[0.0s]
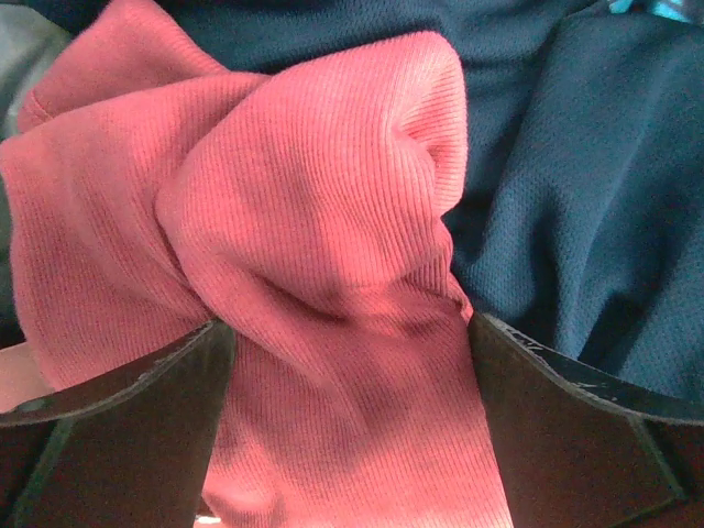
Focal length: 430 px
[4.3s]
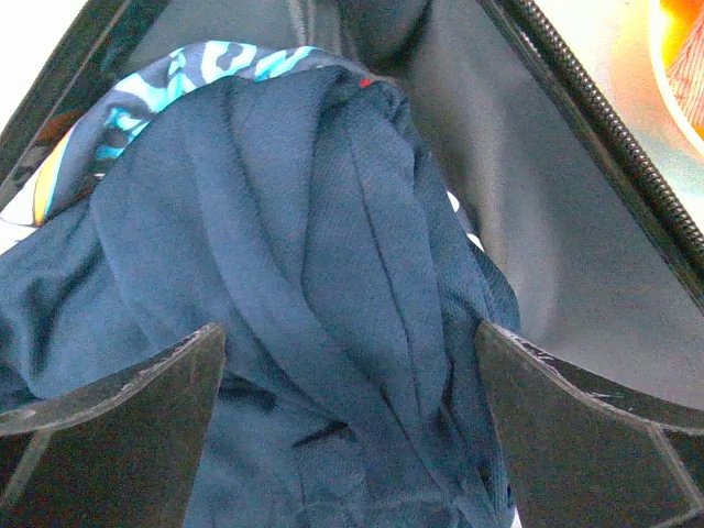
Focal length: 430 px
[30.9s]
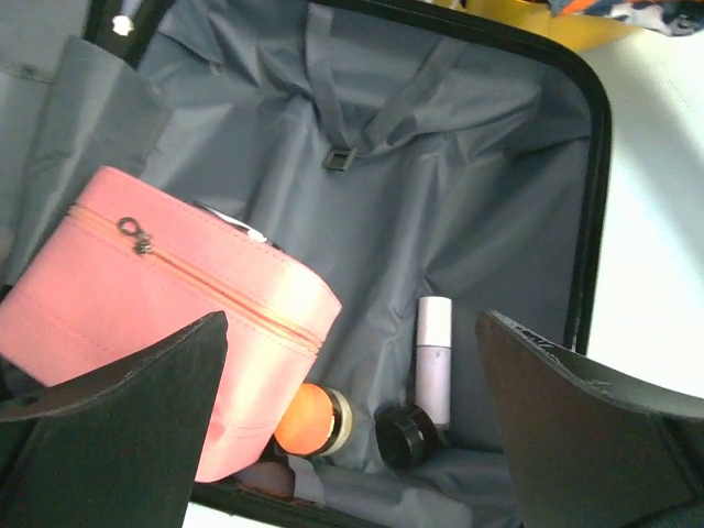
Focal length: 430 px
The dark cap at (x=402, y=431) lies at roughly 13.6 in from the camera.
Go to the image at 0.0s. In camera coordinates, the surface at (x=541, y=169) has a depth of 4.9 in.
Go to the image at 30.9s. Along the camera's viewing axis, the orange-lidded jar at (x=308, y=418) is 13.0 in out.
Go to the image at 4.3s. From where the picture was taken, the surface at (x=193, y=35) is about 6.8 in away.
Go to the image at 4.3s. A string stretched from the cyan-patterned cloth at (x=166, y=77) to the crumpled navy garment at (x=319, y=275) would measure 4.3 in.
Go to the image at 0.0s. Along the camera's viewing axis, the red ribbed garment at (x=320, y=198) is 4.5 in out.
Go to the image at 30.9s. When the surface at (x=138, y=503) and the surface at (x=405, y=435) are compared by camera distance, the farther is the surface at (x=405, y=435).
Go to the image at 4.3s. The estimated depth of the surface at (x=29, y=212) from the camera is 7.7 in.
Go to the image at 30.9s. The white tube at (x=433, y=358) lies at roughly 15.0 in from the camera.
